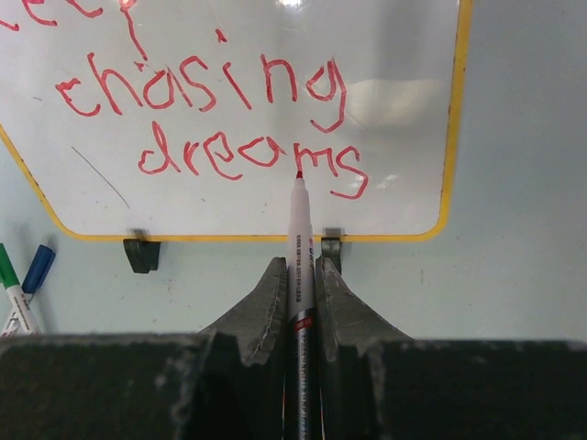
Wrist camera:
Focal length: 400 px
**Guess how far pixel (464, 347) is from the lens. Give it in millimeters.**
34 mm

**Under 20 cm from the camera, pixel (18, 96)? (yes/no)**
No

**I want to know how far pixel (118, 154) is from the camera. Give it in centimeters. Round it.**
27 cm

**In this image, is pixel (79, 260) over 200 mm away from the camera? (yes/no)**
Yes

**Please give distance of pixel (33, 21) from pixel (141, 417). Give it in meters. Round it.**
0.26 m

